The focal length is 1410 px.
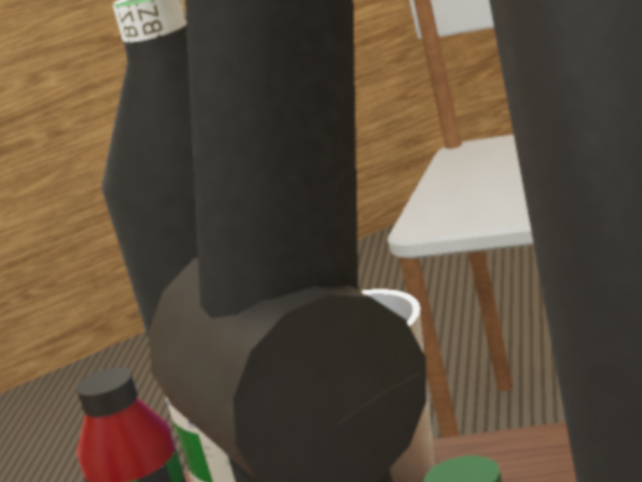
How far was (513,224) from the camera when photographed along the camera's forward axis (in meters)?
1.989

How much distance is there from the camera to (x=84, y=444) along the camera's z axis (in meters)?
0.732

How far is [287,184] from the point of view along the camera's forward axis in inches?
18.65

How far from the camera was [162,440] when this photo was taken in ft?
2.406

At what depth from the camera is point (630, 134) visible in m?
0.279

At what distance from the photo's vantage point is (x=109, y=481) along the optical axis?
72.6 cm

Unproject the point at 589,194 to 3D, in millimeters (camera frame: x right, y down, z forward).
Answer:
(54, -9, 291)

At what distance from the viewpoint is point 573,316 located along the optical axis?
31.1cm

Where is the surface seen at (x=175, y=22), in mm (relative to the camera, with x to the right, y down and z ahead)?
(-64, -96, 619)

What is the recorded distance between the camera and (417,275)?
6.736 ft

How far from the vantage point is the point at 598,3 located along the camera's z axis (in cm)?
27.2
